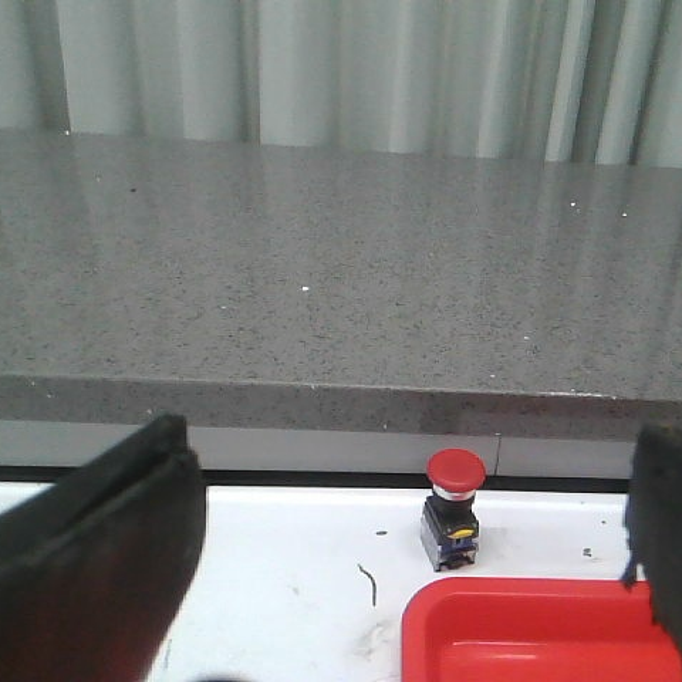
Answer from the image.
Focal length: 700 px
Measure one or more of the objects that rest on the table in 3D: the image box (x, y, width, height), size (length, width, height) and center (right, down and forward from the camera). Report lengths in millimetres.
small bottle with red cap: [421, 449, 65, 122]; [36, 32, 74]; [75, 117, 470] mm

